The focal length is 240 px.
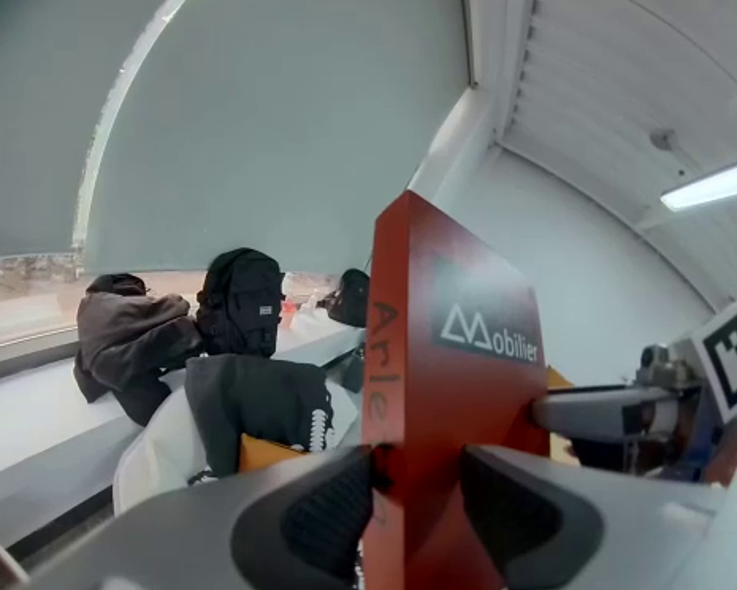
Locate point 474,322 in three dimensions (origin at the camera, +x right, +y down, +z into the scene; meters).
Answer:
(0.055, 0.014, 0.115)

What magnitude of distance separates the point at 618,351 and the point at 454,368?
3.546 meters

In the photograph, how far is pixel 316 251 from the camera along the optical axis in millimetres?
1365

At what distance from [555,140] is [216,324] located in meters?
3.347

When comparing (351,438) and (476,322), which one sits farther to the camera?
(351,438)

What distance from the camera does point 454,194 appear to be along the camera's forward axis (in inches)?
89.53

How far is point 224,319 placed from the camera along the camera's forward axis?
0.822m

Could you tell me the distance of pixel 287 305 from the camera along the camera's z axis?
1.233m

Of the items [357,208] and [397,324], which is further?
[357,208]

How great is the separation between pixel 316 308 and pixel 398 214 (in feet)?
5.487

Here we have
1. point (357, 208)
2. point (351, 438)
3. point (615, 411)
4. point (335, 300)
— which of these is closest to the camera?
point (615, 411)

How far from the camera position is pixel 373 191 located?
1.509 metres

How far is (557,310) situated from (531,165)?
1.802m

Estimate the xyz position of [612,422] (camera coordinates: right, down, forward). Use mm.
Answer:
(148, 76, 86)

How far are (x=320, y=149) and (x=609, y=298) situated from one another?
10.677ft

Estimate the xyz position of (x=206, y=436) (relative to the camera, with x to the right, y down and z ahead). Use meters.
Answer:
(-0.455, 0.360, 0.536)

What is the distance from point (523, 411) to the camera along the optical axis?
11.5cm

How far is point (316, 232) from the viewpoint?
1.285 metres

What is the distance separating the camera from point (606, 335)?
6.493 feet

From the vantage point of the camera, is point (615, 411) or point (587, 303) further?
point (587, 303)

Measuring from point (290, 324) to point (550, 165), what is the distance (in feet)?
10.387

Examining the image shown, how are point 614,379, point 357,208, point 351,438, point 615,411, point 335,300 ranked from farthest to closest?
point 614,379
point 335,300
point 357,208
point 351,438
point 615,411

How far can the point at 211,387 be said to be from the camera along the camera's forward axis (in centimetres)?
61.6
